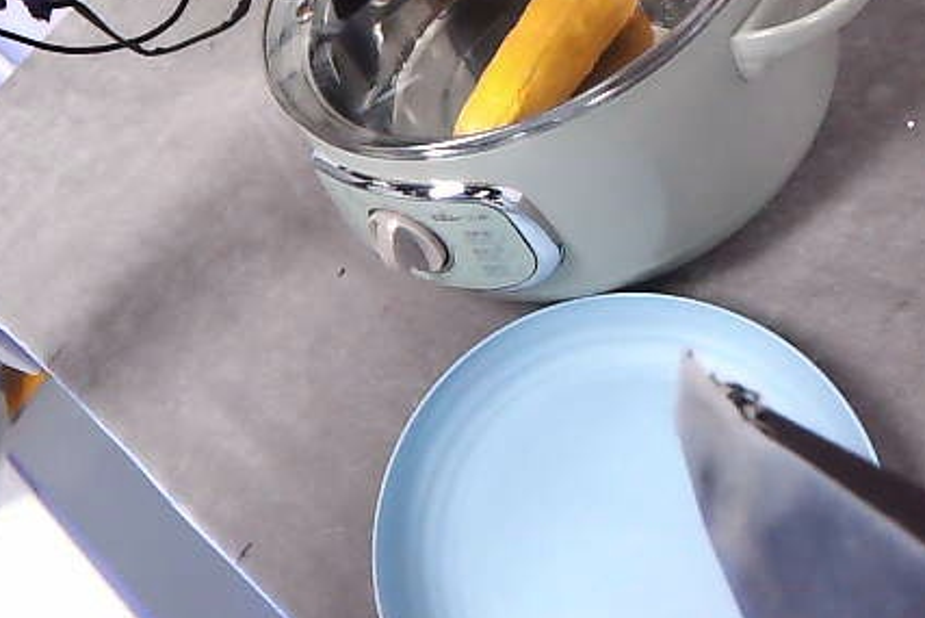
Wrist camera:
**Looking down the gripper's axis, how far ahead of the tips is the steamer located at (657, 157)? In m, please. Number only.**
0.244

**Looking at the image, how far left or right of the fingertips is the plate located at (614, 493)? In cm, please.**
right 11.0

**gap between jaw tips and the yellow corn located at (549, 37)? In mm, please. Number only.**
355

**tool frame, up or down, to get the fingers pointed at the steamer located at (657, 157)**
down

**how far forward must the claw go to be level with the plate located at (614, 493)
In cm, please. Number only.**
21.9

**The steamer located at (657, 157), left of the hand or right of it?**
right

